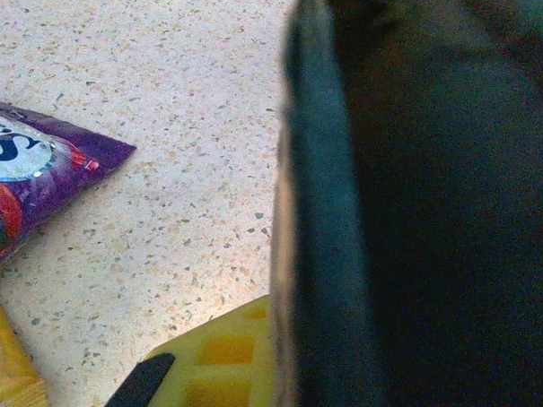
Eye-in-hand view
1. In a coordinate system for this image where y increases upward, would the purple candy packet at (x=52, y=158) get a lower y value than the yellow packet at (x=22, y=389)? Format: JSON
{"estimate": "no"}
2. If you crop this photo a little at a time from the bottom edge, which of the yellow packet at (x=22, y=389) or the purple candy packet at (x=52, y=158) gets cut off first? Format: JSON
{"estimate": "the yellow packet"}
